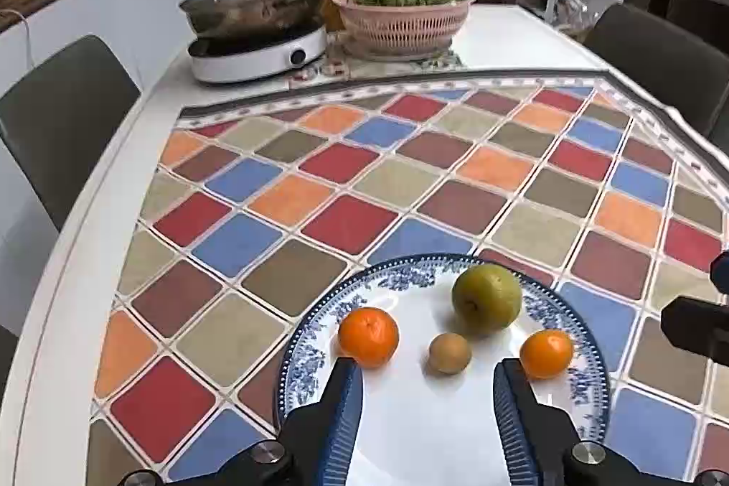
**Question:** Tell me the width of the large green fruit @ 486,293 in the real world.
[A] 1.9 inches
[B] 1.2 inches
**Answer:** A

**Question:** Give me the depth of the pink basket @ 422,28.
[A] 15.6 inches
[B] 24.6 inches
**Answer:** B

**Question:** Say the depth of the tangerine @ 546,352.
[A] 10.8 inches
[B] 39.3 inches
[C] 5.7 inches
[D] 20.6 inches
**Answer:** A

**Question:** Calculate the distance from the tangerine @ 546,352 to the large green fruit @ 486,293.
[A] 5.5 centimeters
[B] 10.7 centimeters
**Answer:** A

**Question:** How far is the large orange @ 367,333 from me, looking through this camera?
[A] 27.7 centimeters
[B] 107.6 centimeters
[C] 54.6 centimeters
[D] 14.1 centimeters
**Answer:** A

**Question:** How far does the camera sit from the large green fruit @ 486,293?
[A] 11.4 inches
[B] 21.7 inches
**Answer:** A

